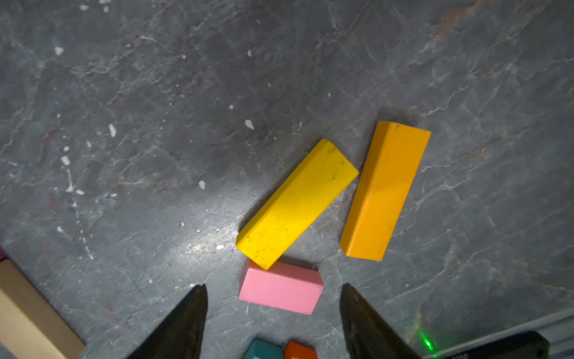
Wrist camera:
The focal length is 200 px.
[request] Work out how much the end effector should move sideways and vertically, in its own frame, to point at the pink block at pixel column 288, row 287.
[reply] right by 0.7 centimetres, then down by 4.9 centimetres
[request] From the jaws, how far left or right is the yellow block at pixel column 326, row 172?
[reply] right by 3.0 centimetres
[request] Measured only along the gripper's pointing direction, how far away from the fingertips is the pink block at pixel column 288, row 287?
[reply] about 4.1 centimetres
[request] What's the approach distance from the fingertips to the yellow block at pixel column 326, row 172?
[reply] about 5.6 centimetres
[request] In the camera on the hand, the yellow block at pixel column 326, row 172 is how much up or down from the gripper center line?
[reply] up by 3.3 centimetres
